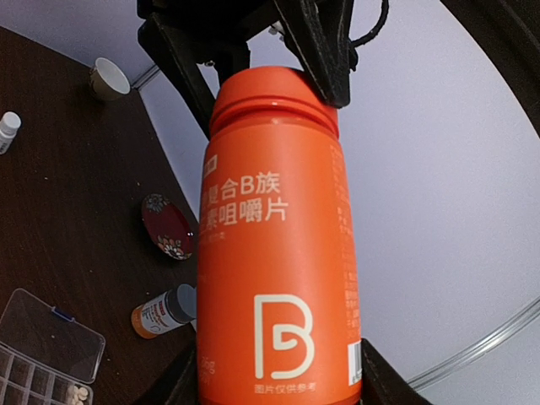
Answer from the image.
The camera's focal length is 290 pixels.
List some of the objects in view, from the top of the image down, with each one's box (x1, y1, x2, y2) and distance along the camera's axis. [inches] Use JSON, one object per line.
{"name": "white cup", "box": [89, 57, 131, 101], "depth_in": 22.5}
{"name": "orange bottle with gray cap", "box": [197, 67, 361, 405], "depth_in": 2.6}
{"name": "red floral plate", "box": [142, 194, 193, 260], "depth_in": 22.8}

